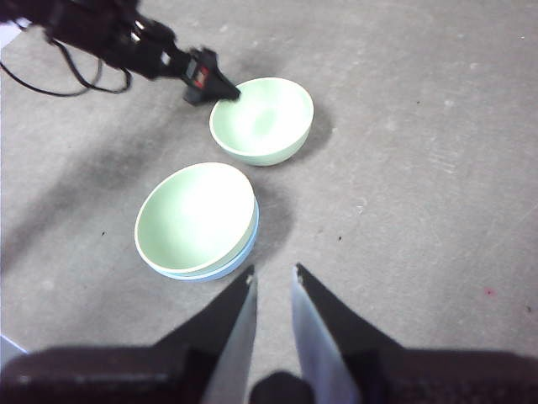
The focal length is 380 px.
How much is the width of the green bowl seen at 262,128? 13.4cm
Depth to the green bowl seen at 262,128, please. 54.2cm
